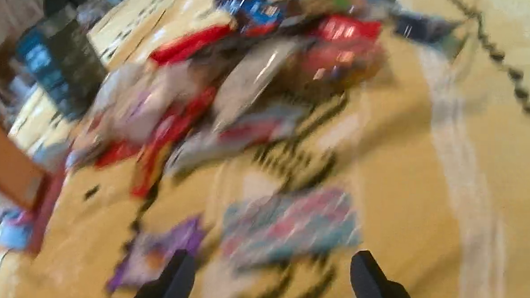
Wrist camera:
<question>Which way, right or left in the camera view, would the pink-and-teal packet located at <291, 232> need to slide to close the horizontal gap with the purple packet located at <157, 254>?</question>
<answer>left</answer>
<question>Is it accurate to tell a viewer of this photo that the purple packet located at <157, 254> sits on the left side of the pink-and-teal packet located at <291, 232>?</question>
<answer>yes</answer>
